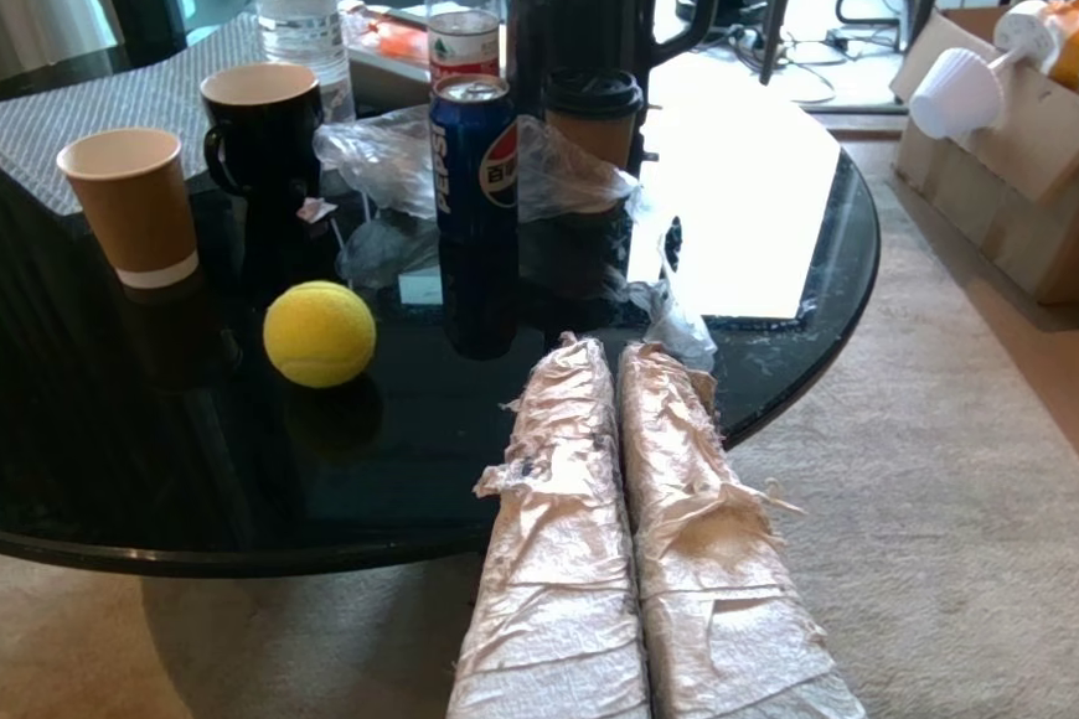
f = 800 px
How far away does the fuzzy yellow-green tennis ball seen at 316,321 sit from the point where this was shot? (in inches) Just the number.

18.7

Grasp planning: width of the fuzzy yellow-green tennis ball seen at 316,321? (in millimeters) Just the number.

67

